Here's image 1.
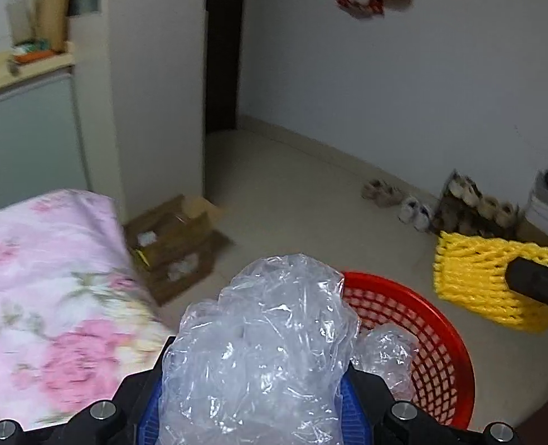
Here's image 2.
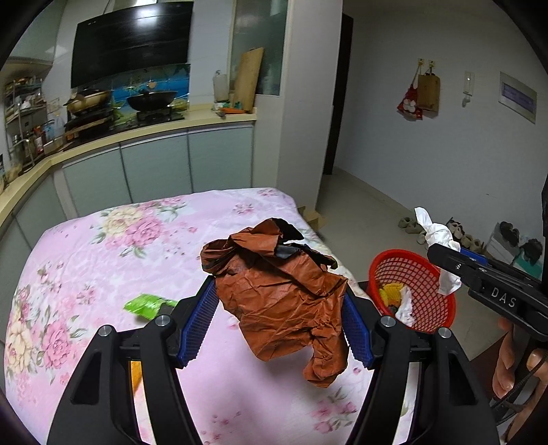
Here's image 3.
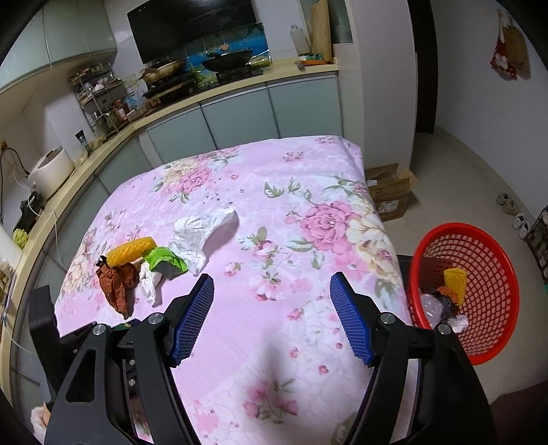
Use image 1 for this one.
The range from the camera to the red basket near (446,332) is 11.4 inches.
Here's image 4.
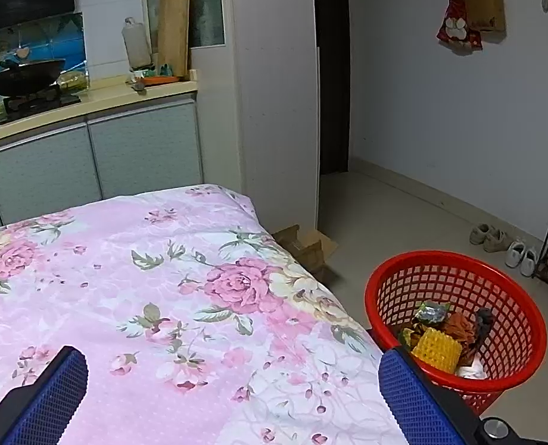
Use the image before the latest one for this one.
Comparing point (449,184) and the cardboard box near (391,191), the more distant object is point (449,184).
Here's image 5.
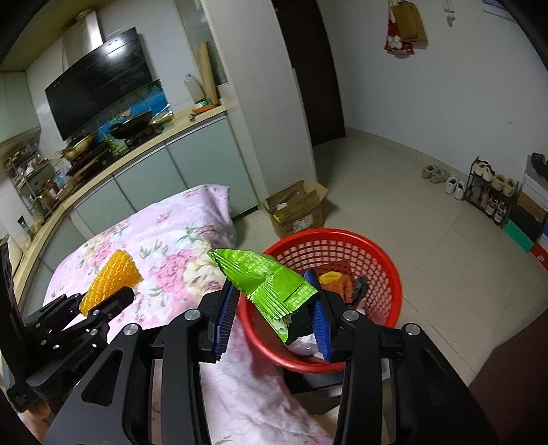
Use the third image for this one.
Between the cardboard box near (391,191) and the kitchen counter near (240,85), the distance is 36.2 inches.
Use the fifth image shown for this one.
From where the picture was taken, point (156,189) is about 42.6 inches away.
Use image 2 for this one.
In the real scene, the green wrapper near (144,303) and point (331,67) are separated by 45.9 inches, point to point.
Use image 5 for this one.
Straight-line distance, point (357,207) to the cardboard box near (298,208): 18.0 inches.
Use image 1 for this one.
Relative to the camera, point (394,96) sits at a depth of 66.5 inches.
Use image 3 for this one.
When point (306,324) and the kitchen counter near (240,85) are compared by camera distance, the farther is the kitchen counter near (240,85).
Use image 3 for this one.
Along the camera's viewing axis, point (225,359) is 6.9 inches out.
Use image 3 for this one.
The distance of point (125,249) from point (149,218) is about 5.6 inches.
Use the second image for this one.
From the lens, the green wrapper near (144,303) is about 8.1 inches away.
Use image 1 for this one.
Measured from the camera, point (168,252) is 39.3 inches away.
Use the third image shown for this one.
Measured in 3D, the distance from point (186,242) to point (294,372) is 8.1 inches.
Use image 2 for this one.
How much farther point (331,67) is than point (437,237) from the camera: 25.9 inches.
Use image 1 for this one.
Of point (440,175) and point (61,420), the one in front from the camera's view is point (61,420).
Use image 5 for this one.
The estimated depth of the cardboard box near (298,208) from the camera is 42.4 inches.
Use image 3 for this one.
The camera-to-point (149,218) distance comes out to 14.4 inches.
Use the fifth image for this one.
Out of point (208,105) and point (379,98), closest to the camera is point (208,105).
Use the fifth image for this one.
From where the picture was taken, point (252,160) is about 42.0 inches away.
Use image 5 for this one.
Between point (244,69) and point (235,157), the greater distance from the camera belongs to point (235,157).
